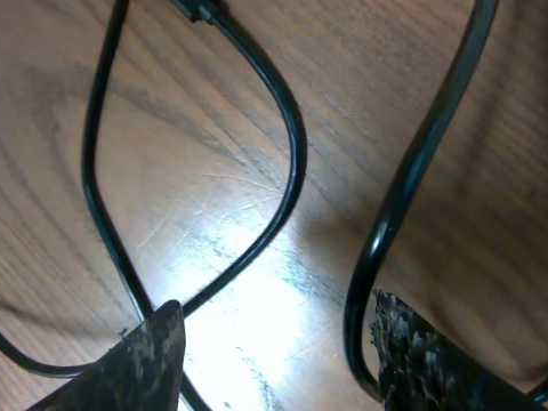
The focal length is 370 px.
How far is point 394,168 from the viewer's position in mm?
130

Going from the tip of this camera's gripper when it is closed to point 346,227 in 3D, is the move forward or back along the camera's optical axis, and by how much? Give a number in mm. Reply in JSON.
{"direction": "forward", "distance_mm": 41}

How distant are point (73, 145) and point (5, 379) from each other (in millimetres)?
127

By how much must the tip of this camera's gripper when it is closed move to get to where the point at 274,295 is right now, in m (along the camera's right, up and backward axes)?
(0.001, -0.001, -0.050)

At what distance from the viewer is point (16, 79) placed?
16.8 cm

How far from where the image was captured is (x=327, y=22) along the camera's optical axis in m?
0.131

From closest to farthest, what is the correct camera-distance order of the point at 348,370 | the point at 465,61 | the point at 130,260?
the point at 465,61
the point at 348,370
the point at 130,260

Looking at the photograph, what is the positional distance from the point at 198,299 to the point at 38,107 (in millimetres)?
113

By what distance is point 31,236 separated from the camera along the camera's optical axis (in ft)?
0.570

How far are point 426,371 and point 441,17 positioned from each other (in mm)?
112

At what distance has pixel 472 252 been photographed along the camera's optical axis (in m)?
0.126

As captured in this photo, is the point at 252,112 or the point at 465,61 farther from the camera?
the point at 252,112

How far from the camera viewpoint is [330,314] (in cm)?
14.0

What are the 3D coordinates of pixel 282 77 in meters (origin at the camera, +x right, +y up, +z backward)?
(0.003, 0.048, -0.137)

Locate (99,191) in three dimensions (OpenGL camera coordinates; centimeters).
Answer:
(-7.6, 0.6, -16.2)

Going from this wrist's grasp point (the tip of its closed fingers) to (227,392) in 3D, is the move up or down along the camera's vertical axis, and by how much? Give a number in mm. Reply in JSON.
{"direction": "down", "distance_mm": 44}

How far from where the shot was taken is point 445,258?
12.8 centimetres

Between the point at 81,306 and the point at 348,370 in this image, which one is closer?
the point at 348,370

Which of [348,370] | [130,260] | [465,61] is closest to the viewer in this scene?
[465,61]

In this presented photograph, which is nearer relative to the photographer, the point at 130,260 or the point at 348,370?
the point at 348,370

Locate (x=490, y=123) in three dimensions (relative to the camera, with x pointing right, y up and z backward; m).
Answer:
(0.071, 0.027, -0.121)

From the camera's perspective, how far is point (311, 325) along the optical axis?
0.143 metres

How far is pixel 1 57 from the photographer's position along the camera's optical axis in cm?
16.9

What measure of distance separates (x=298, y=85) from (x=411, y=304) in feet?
0.293

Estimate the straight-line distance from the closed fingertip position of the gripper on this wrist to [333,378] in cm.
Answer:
6.2

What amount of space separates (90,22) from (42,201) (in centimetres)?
8.3

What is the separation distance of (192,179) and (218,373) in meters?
0.082
